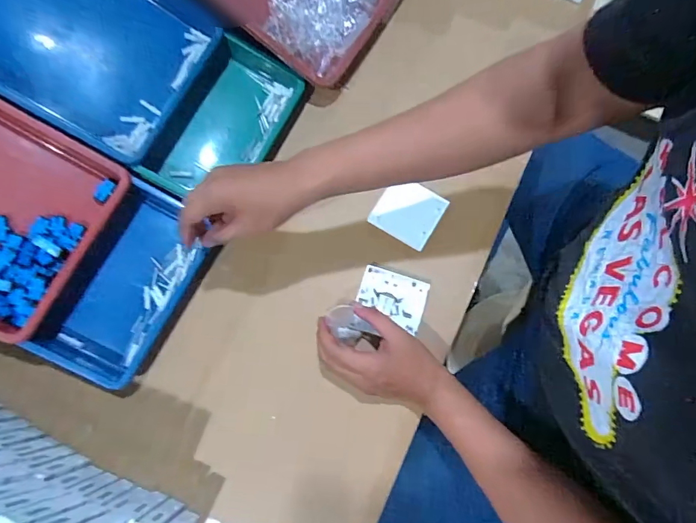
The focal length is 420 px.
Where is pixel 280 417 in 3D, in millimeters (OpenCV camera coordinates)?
(-97, 222, 595)

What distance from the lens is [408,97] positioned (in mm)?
641

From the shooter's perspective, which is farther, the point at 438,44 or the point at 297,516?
the point at 438,44

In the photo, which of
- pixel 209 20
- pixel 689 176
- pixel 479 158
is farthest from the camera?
pixel 209 20

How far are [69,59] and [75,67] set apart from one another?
0.035 ft

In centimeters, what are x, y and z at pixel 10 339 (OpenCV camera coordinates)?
(-38.1, 8.8, 47.1)

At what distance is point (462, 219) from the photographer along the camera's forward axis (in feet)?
2.001

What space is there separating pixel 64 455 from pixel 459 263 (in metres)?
0.548

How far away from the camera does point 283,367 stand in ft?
2.019

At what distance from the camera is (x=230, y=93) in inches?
23.90

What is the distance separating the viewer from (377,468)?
57.2 centimetres

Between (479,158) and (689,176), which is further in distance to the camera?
(479,158)

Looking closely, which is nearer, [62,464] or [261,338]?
[62,464]

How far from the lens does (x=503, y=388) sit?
1.667 feet

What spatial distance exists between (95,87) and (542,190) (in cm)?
63.7

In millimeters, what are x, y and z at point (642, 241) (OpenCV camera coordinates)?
(212, -14, 299)

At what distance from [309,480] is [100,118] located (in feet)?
1.809

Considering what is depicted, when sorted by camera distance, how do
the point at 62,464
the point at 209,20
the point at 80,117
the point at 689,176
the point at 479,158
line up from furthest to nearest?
the point at 209,20
the point at 80,117
the point at 62,464
the point at 479,158
the point at 689,176

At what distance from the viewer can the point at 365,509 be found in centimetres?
53.6

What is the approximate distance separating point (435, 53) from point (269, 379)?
0.552 meters

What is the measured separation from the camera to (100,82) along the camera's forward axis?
0.557 metres

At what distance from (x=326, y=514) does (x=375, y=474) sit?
0.082 metres

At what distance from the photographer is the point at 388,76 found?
63.7 cm
